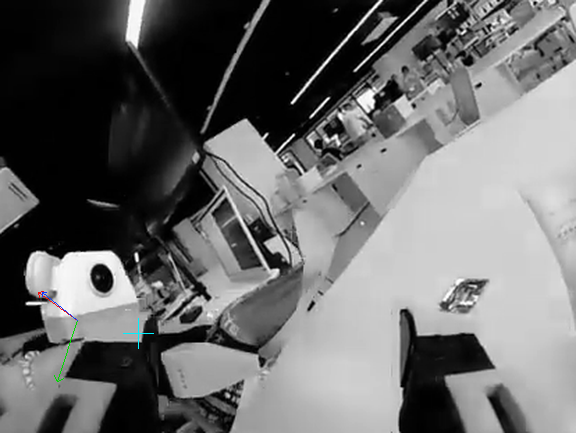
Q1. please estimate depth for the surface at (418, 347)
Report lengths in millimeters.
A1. around 74 millimetres

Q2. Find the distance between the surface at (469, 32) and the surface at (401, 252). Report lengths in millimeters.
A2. around 4779 millimetres

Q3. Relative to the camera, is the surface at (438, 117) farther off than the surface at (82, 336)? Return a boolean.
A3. true

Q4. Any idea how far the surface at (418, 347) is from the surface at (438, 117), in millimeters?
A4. around 3132 millimetres

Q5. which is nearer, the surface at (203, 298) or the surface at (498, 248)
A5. the surface at (498, 248)

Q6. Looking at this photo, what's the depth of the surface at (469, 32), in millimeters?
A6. around 3300 millimetres

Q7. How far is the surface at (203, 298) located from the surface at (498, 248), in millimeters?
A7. around 1419 millimetres

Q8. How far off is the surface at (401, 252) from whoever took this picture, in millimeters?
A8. around 626 millimetres

